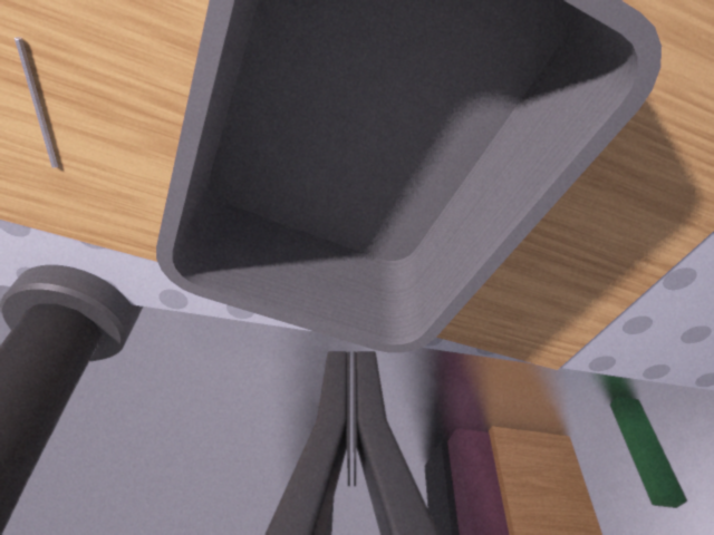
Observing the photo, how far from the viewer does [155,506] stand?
222.0 centimetres

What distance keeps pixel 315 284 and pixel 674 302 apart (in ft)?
0.908

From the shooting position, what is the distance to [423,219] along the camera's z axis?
0.305 metres

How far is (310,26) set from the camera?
0.752ft

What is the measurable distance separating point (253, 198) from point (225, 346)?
1.181 m

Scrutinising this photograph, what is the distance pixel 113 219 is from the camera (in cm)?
31.4

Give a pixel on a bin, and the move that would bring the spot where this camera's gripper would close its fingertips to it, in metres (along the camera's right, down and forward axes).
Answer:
[387,151], offset (0.019, -0.097, 0.132)

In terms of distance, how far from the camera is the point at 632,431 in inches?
56.46

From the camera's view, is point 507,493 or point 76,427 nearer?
point 507,493

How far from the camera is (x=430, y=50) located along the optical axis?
0.235 m

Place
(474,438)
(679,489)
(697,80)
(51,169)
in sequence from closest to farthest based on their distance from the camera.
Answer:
(697,80) → (51,169) → (679,489) → (474,438)

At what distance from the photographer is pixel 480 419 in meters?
1.640

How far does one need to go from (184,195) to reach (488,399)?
151.5 cm

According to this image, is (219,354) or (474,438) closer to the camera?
(219,354)

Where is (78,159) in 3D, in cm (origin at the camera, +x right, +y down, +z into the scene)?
(-16.8, -6.5, 28.5)

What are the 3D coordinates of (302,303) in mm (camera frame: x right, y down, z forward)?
(-31, 21, 268)

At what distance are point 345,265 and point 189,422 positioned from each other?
1.617 m

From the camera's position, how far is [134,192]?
0.300 metres
